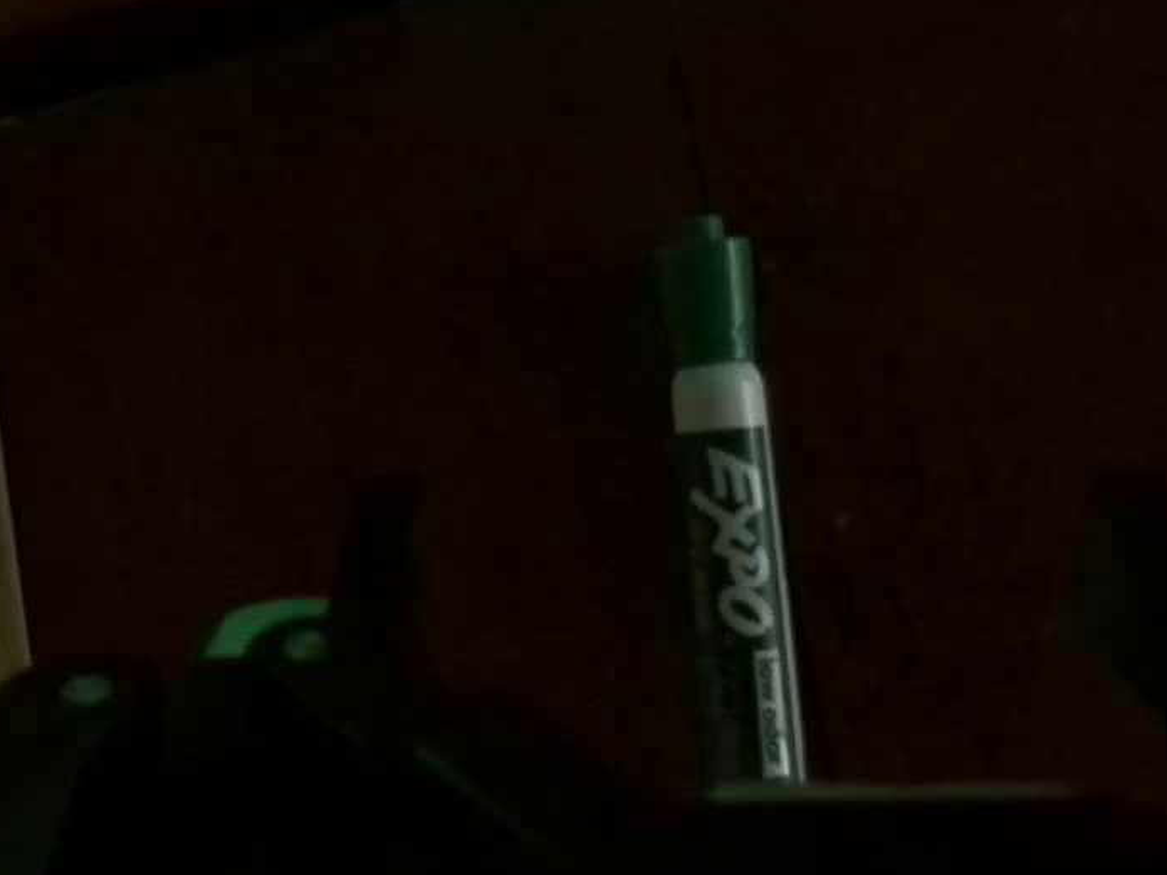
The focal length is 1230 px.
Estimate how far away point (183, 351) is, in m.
0.273
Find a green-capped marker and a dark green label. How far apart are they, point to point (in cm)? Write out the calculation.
Green-capped marker: pixel (702, 266), depth ≈ 22.5 cm
Dark green label: pixel (726, 467), depth ≈ 22.0 cm
Gap across the image ≈ 3.7 cm
Depth gap = 22.5 - 22.0 = 0.5 cm
Distance = sqrt(gap across the image^2 + depth gap^2) = sqrt(3.7^2 + 0.5^2) = 3.7 cm
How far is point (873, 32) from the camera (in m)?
0.233
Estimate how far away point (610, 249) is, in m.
0.246
